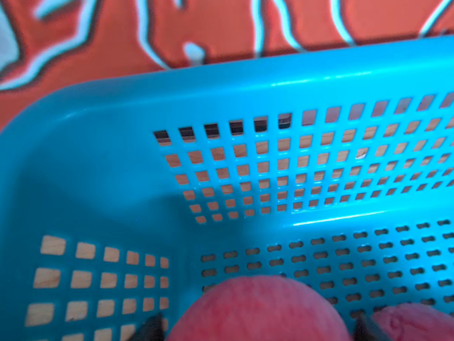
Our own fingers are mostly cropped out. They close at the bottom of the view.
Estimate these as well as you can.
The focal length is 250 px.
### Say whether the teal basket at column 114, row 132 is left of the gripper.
Yes.

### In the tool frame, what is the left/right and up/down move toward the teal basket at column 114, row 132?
0.058 metres to the left and 0.061 metres up.

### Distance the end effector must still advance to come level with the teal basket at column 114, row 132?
0.035 metres.

